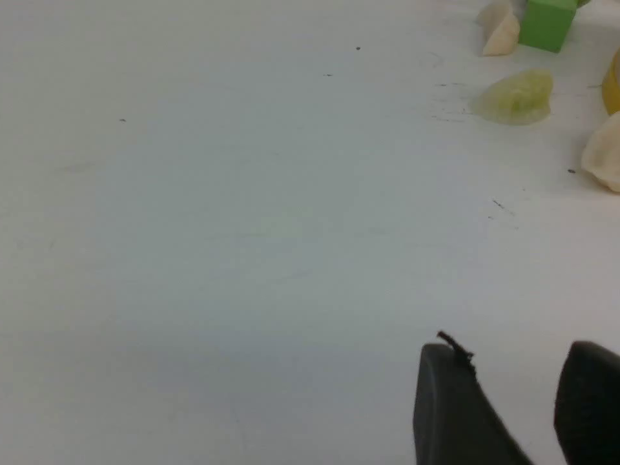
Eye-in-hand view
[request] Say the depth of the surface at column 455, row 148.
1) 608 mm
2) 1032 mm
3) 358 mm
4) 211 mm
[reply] 3
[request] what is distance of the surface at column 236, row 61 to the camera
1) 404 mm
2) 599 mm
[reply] 1
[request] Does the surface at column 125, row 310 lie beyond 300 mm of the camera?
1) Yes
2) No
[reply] 2
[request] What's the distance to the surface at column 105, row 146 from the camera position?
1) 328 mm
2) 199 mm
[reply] 1
